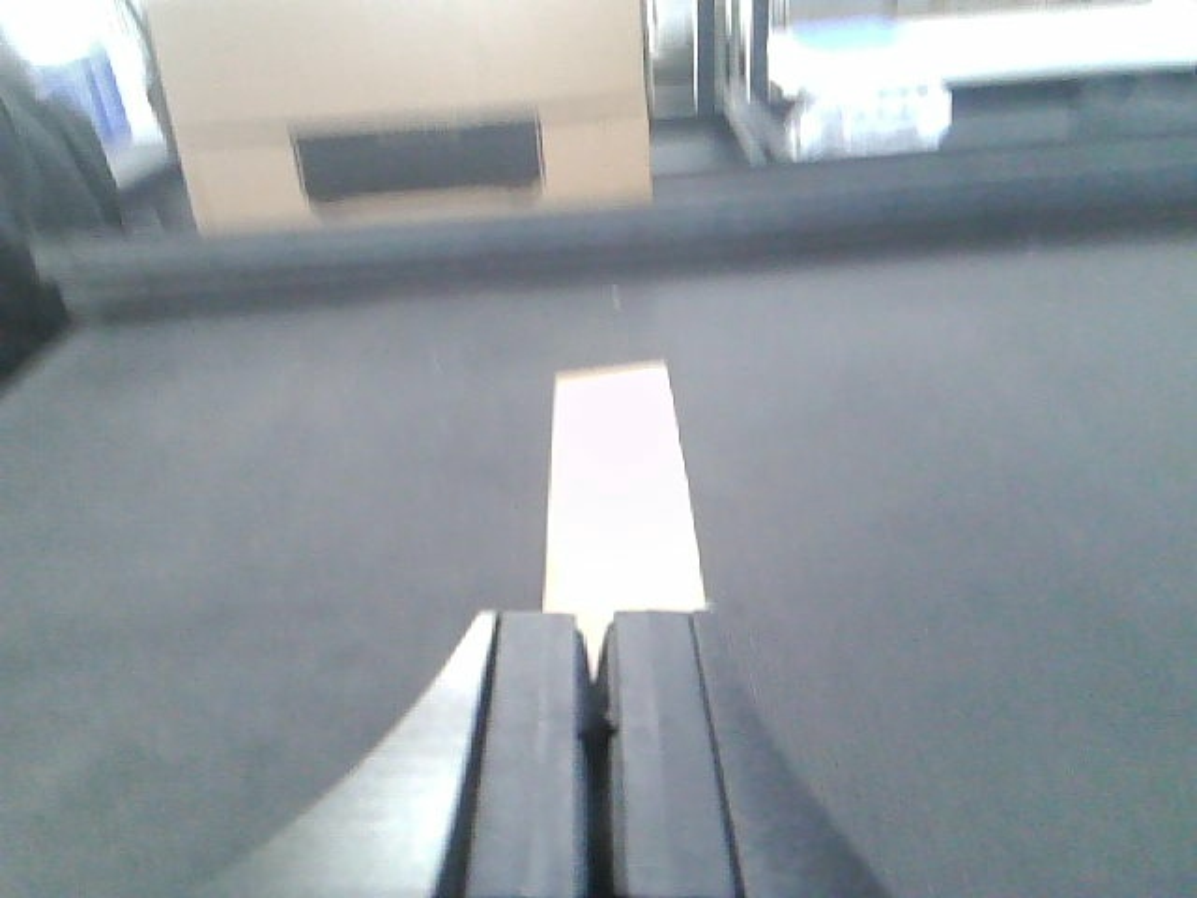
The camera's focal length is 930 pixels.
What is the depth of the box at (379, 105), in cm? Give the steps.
Physical size ~ 45.5 cm
Edge pixels: (172, 116), (645, 92)
Size in pixels = sqrt((645 - 172)**2 + (116 - 92)**2) = 474 px
Distance from the camera = focal length * physical size / size in pixels = 930 * 45.5 / 474 = 89.3 cm
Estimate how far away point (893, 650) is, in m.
0.463
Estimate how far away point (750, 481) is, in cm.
60.6
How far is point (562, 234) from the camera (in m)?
0.928
